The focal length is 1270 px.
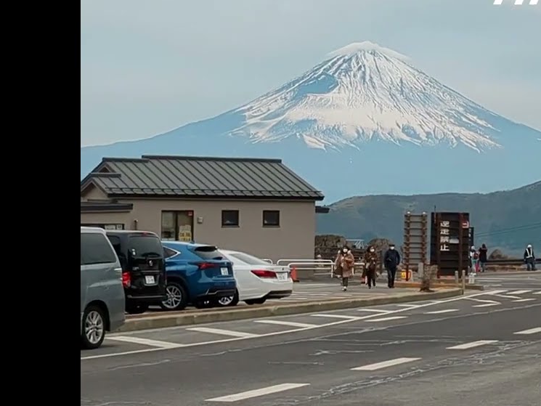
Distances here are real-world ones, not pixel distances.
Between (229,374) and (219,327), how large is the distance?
817 centimetres

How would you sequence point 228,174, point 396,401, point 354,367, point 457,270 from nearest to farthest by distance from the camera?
point 396,401 < point 354,367 < point 457,270 < point 228,174

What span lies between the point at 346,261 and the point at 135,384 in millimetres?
24762

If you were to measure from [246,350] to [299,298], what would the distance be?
545 inches

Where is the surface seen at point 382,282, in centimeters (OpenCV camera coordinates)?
(415, 294, 4685)

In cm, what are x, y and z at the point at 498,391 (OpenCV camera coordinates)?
(237, 196, 1304)

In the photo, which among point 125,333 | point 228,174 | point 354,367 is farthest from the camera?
point 228,174

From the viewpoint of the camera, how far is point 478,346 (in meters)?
19.1

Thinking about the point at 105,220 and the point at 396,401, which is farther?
the point at 105,220

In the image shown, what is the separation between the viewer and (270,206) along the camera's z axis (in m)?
52.9

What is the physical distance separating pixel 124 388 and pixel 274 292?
16.0 metres

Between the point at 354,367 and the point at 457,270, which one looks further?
the point at 457,270

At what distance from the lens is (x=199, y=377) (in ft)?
48.5

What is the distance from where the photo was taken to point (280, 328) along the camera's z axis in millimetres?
23102

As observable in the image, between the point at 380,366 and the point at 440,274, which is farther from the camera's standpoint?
the point at 440,274

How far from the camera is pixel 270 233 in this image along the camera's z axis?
52.7 m

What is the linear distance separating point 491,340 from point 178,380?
24.2ft

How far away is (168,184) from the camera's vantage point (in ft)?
168

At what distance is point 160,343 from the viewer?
64.4 ft

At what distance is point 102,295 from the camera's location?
18.2 metres

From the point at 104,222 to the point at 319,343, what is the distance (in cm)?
3172

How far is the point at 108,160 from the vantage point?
5298 centimetres

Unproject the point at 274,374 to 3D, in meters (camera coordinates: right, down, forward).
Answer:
(0.05, 2.04, 15.11)
